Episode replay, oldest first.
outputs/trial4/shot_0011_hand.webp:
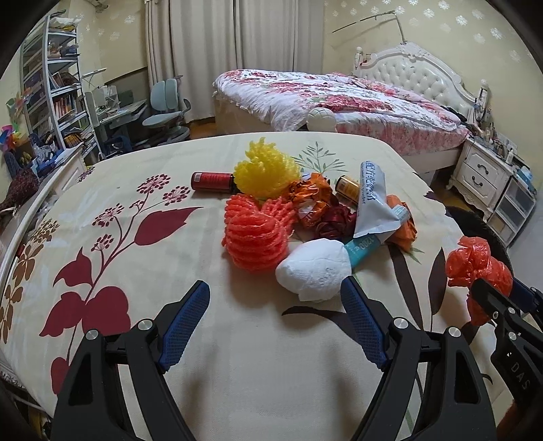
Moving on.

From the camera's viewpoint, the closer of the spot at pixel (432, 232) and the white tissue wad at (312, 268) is the white tissue wad at (312, 268).
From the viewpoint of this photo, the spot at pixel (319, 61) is two hundred forty-two centimetres away.
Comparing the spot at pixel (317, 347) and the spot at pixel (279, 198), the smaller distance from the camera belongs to the spot at pixel (317, 347).
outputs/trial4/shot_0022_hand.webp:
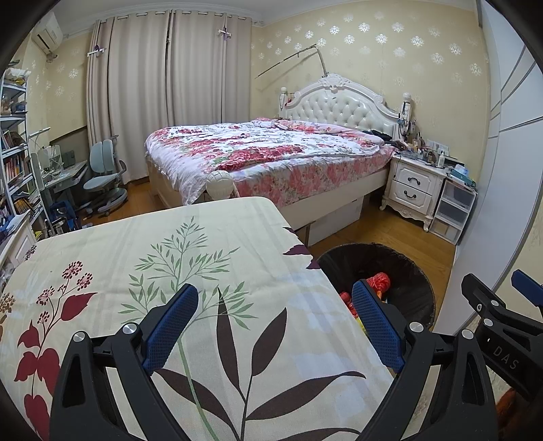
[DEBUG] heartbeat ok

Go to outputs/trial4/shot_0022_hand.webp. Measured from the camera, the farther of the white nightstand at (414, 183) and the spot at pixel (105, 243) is the white nightstand at (414, 183).
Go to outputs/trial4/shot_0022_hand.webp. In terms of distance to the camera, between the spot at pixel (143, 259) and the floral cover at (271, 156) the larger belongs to the floral cover at (271, 156).
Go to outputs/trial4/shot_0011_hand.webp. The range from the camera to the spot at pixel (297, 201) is eighteen centimetres.
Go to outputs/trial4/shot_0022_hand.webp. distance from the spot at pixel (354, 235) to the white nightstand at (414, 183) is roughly seventy-four centimetres
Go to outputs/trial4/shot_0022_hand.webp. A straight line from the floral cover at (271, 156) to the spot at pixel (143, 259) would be seventy-one centimetres long.
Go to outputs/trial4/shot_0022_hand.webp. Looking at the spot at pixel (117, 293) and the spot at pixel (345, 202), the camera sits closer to the spot at pixel (117, 293).
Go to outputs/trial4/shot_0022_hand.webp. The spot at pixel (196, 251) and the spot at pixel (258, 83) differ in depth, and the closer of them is the spot at pixel (196, 251).
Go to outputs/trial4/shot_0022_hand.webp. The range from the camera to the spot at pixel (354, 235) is one hundred forty-seven centimetres.
